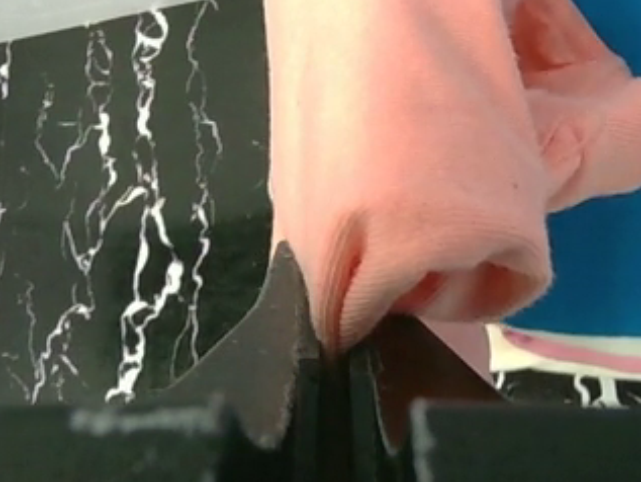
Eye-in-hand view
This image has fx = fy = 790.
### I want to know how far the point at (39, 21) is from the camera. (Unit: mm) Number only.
560

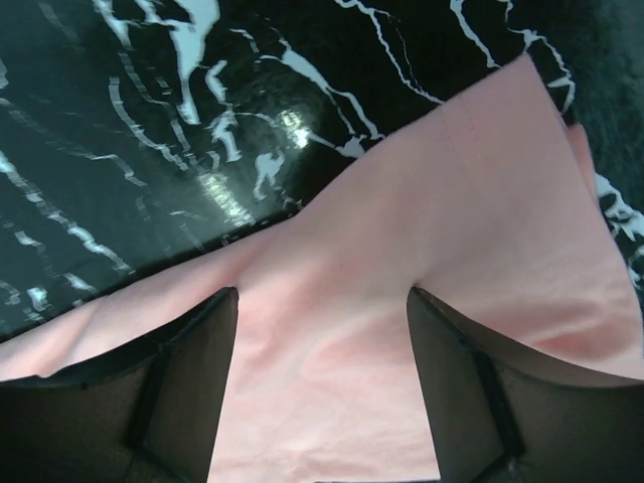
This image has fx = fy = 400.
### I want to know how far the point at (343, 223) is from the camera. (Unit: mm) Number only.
144

